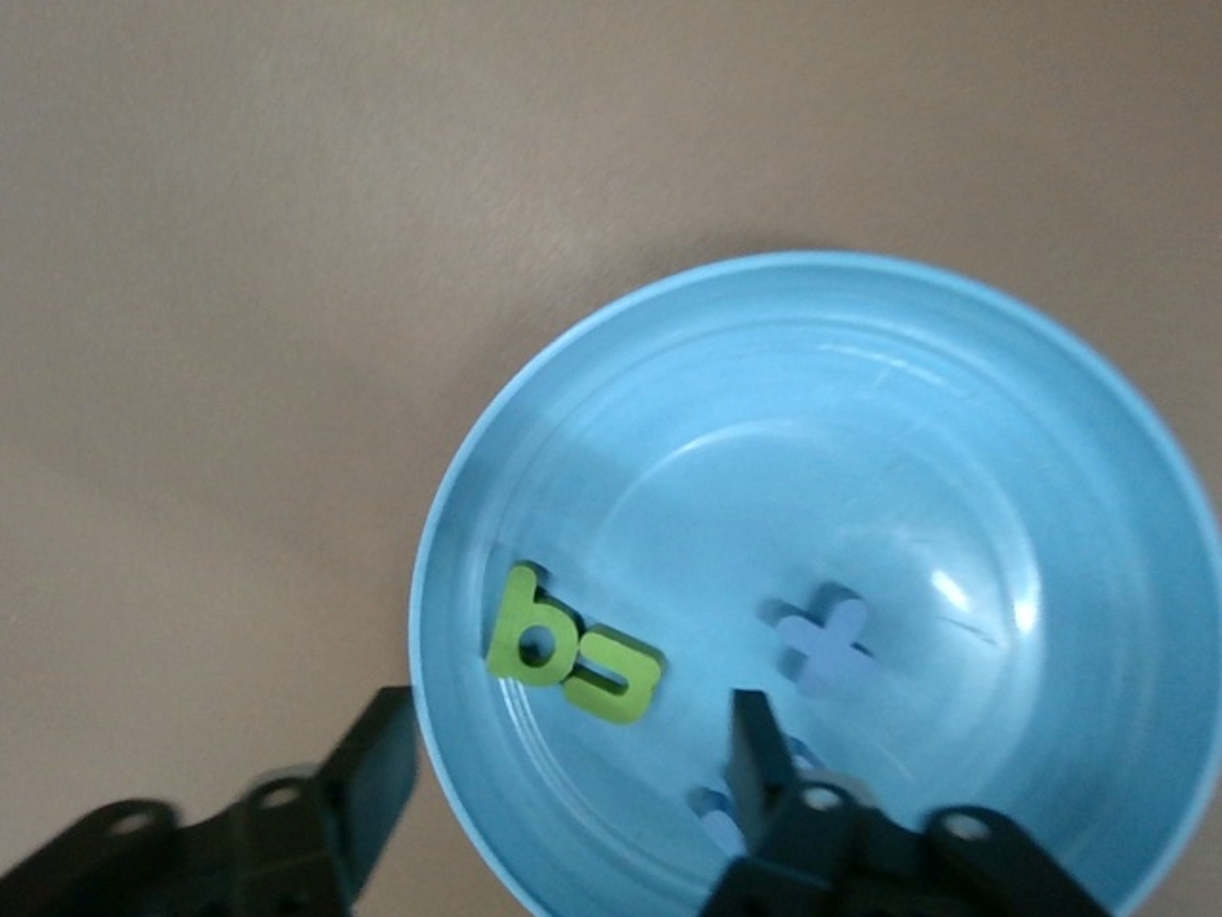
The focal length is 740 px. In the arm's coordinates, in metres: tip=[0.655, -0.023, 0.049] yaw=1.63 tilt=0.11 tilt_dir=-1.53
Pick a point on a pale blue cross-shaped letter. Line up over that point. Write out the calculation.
Pale blue cross-shaped letter: at (825, 640)
Where the gripper would land: (596, 680)
Error right in the picture ≈ 0.062 m
Error up in the picture ≈ 0.011 m
Picture right, in the arm's axes = (cos(yaw), sin(yaw)) = (cos(1.63), sin(1.63)) = (-0.059, 0.998)
Picture up, in the arm's axes = (-sin(yaw), cos(yaw)) = (-0.998, -0.059)
Move = error right * picture right + error up * picture up = 0.062 * (-0.059, 0.998) + 0.011 * (-0.998, -0.059) = (-0.015, 0.061) m
New position = tip + move = (0.655, -0.023) + (-0.015, 0.061) = (0.640, 0.038) m
Distance to move = sqrt((-0.015)^2 + 0.061^2) = 0.063 m
Lined up before moving (within 0.02 m)? 0.063 >= 0.02, so no
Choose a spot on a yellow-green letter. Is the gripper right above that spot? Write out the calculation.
Yellow-green letter: at (569, 648)
Where the gripper would land: (596, 680)
Error right in the picture ≈ -0.008 m
Error up in the picture ≈ 0.008 m
Picture right, in the arm's axes = (cos(yaw), sin(yaw)) = (cos(1.63), sin(1.63)) = (-0.059, 0.998)
Picture up, in the arm's axes = (-sin(yaw), cos(yaw)) = (-0.998, -0.059)
Move = error right * picture right + error up * picture up = -0.008 * (-0.059, 0.998) + 0.008 * (-0.998, -0.059) = (-0.008, -0.008) m
New position = tip + move = (0.655, -0.023) + (-0.008, -0.008) = (0.647, -0.031) m
Distance to move = sqrt((-0.008)^2 + (-0.008)^2) = 0.011 m
Lined up (within 0.02 m)? 0.011 < 0.02, so yes
